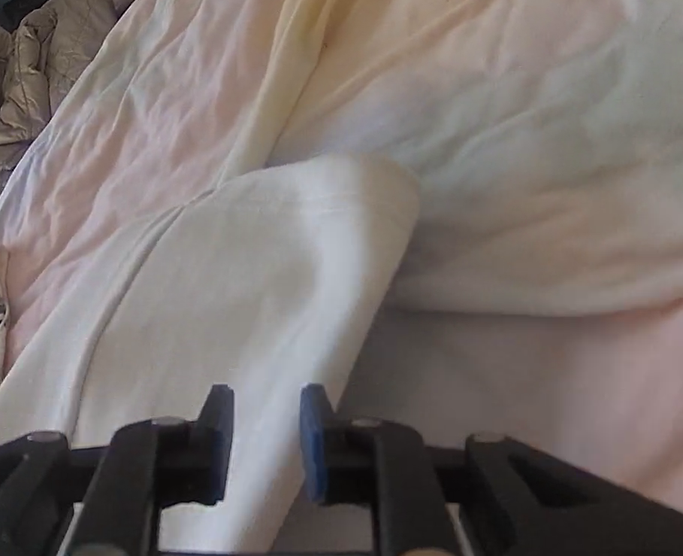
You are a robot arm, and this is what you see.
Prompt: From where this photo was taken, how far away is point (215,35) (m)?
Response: 0.424 m

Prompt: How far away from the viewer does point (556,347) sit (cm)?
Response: 17.9 cm

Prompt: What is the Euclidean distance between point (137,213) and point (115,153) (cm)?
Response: 11.2 cm

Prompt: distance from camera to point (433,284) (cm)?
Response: 21.4 cm

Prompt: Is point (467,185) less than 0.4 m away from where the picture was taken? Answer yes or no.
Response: yes

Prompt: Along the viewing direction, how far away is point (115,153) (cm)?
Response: 45.0 cm

